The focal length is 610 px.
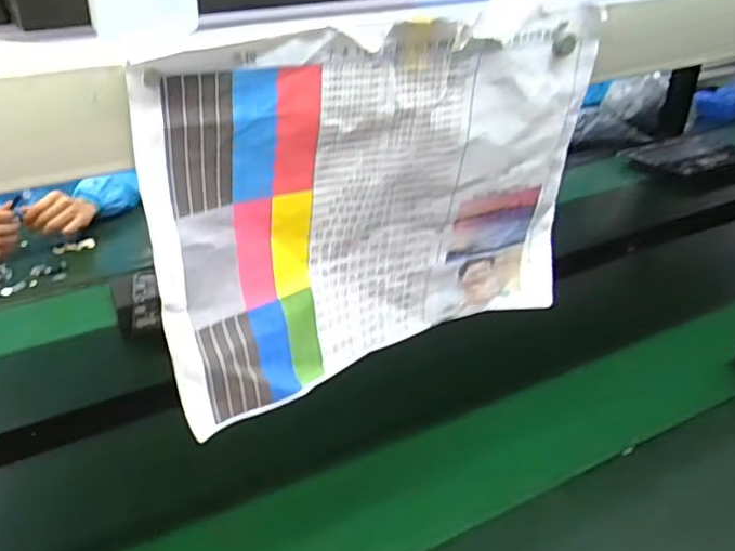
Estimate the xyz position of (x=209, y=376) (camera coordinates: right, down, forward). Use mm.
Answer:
(-85, 53, 319)

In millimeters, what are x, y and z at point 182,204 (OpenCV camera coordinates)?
(-92, -36, 290)

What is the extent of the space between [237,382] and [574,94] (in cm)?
27.7

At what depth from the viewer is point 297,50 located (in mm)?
287

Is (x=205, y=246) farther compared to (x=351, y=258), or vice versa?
(x=351, y=258)

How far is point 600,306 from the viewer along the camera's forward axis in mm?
1530

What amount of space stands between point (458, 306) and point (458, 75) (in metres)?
0.174

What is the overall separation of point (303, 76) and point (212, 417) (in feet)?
0.607

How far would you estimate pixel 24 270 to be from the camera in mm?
1013

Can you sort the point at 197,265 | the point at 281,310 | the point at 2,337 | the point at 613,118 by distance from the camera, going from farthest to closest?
the point at 613,118, the point at 2,337, the point at 281,310, the point at 197,265

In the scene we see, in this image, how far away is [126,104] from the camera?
0.257 meters

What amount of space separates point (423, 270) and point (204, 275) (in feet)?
0.532

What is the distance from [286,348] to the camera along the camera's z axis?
0.354 m

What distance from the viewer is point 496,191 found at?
16.27 inches

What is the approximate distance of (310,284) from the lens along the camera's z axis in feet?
1.203

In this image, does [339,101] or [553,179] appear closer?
[339,101]

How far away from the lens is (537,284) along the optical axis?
18.74 inches

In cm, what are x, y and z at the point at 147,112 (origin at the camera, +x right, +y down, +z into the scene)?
(-10.0, -7.5, 26.3)

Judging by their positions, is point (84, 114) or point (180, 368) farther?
point (180, 368)

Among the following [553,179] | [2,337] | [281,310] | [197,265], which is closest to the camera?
[197,265]

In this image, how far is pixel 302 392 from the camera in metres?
0.360

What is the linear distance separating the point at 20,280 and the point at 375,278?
0.833 metres

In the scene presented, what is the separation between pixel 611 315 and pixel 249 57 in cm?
143.4
